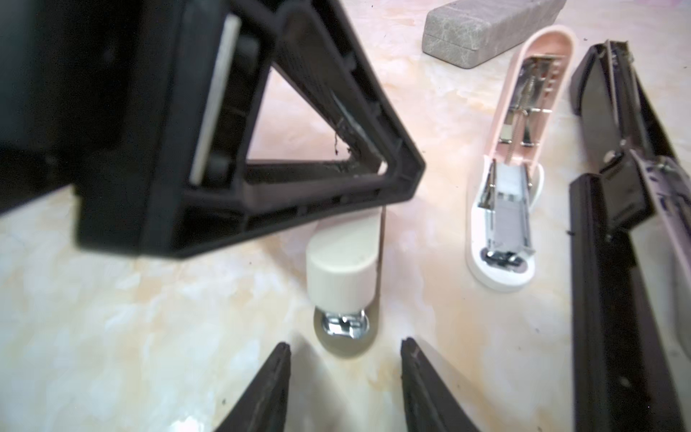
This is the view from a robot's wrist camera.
- Vertical direction from the gripper's centerline to the long black stapler at pixel (616, 299) in wrist view: up
- Euclidean distance to the small cream stapler at pixel (340, 276) from fingertips: 34 millimetres
- sideways move to the grey speckled block at pixel (486, 26): right by 129 millimetres
- fingertip move to the pink stapler at pixel (512, 209) (L/R, U/D, F/B): right by 83 millimetres, up by 38 millimetres, forward by 43 millimetres
- the long black stapler at pixel (616, 299) sideways correction: right by 112 millimetres
- gripper advance needed to reach the grey speckled block at pixel (486, 26): 198 millimetres
